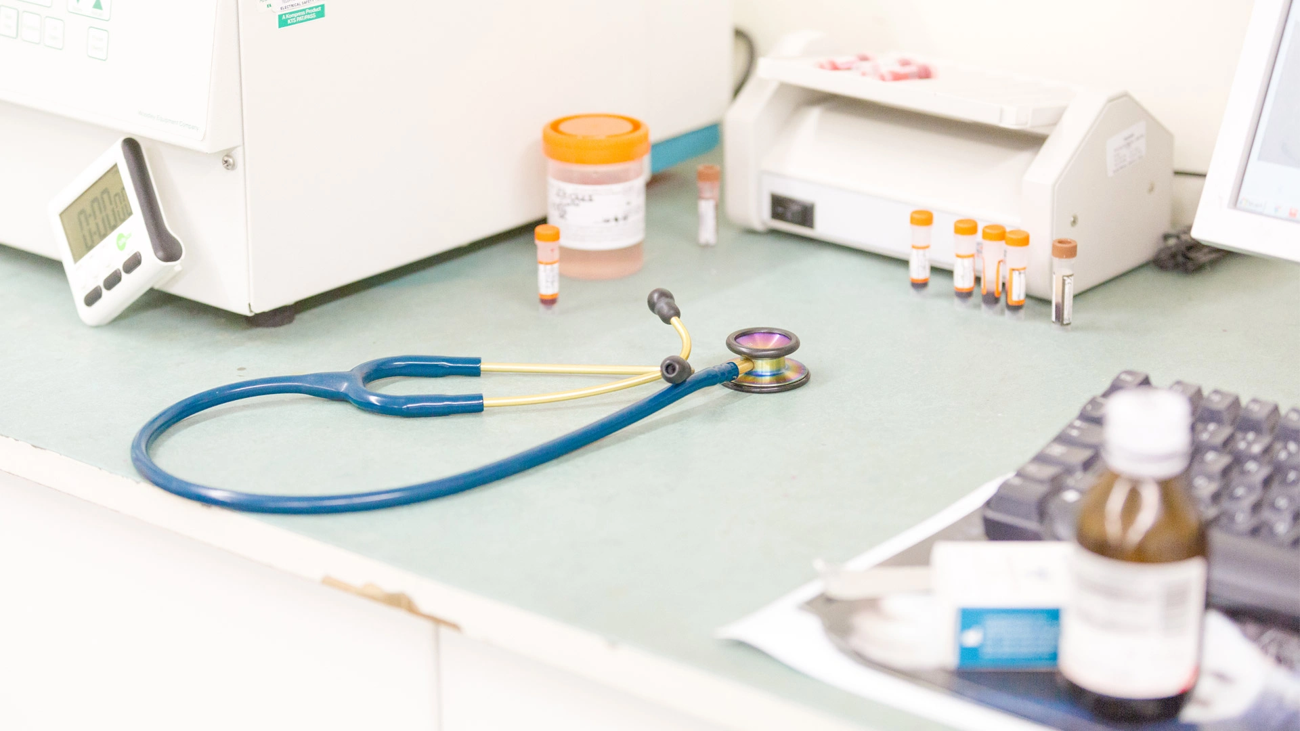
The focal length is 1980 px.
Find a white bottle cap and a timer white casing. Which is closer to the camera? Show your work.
White bottle cap: pixel (1148, 432), depth: about 67.7 cm
Timer white casing: pixel (128, 233), depth: about 100.6 cm
Compare the depths: 67.7 < 100.6
Closer: white bottle cap
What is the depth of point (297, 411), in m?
0.934
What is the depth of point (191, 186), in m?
0.995
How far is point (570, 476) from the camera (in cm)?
86.8
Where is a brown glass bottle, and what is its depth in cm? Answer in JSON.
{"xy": [1137, 579], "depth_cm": 68.8}
